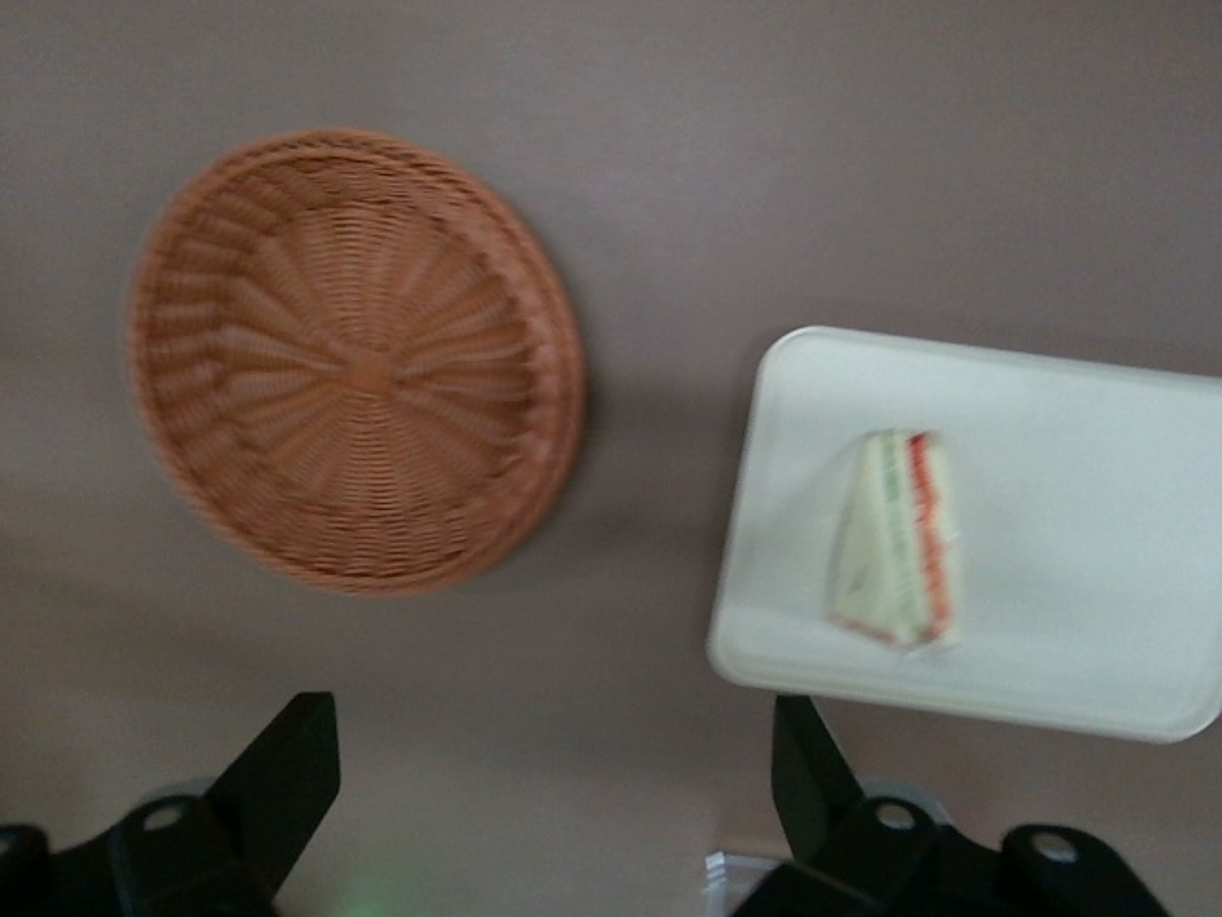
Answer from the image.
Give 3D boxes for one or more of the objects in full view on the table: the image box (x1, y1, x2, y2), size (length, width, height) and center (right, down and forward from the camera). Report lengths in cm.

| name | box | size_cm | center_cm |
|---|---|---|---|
| round wicker basket | [130, 130, 584, 594] | [28.2, 28.1, 6.0] | [-16.1, -5.5, 48.8] |

